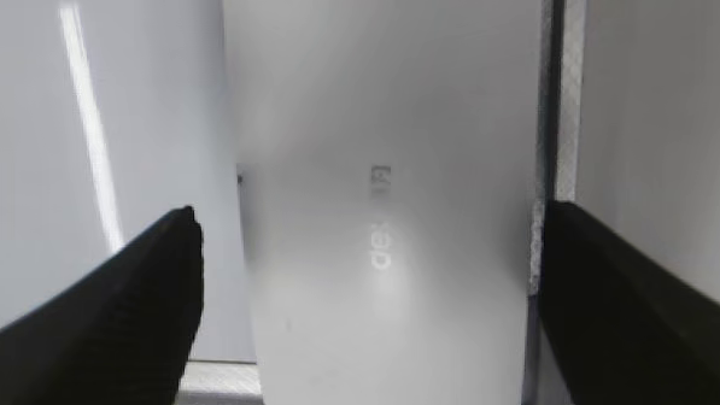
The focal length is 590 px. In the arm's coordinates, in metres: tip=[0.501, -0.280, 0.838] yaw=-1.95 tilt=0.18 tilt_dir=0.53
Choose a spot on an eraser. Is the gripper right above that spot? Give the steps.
Eraser: pixel (384, 131)
Where the gripper would land: (370, 238)
Gap right in the image ≈ 0.002 m
Gap up in the image ≈ 0.024 m
Image right, in the arm's axes = (cos(yaw), sin(yaw)) = (cos(-1.95), sin(-1.95)) = (-0.370, -0.929)
Image up, in the arm's axes = (-sin(yaw), cos(yaw)) = (0.929, -0.370)
Move = gap right × image right + gap up × image up = 0.002 × (-0.370, -0.929) + 0.024 × (0.929, -0.370) = (0.022, -0.011) m
Target = tip + move = (0.501, -0.280) + (0.022, -0.011) = (0.523, -0.291) m
Length of the move = √(0.022² + (-0.011)²) = 0.025 m
Lined up (within 0.02 m)? 0.025 ≥ 0.02, so no
